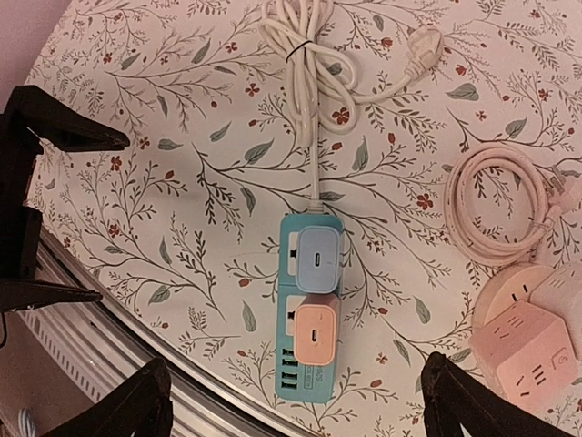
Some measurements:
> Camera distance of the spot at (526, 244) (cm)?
21.1 centimeters.
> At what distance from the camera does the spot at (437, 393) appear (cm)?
7.9 centimeters.
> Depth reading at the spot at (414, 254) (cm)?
24.9 centimeters.
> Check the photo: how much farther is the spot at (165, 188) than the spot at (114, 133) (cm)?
13.7 centimeters.
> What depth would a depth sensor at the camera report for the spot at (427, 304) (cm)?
24.4 centimeters.
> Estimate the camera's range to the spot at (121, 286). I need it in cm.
30.6 centimeters.
